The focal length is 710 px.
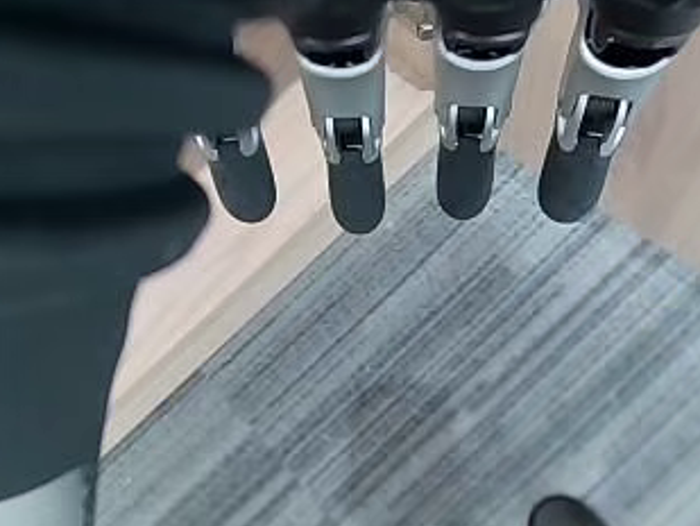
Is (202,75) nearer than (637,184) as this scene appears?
Yes

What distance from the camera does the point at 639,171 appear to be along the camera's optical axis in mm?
580

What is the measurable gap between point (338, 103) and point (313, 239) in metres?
0.536

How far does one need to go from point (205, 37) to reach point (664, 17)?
69mm

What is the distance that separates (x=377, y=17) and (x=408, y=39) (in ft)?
1.728

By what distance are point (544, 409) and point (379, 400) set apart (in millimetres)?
147

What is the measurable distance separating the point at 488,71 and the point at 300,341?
0.554 meters

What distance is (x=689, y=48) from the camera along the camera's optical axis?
0.452 metres

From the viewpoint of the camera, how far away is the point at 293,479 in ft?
2.096

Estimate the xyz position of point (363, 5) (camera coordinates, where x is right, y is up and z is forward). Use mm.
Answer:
(2, 35, 108)

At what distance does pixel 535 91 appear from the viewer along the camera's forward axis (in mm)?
590

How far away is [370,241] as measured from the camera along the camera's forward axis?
2.315ft

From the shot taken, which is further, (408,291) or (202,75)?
(408,291)

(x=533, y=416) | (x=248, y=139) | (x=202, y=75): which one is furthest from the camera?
(x=533, y=416)

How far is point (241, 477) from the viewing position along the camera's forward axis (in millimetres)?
646

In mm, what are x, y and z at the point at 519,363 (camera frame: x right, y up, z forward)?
(153, -92, 644)

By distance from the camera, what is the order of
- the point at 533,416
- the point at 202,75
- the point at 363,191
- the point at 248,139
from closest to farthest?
the point at 202,75 → the point at 248,139 → the point at 363,191 → the point at 533,416

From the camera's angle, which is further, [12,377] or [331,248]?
[331,248]

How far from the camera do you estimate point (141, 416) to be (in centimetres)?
67.1

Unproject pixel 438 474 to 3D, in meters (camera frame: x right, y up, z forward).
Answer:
(0.080, -0.189, 0.622)

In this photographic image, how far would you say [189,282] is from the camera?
0.662m

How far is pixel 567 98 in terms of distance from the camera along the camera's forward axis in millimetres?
145
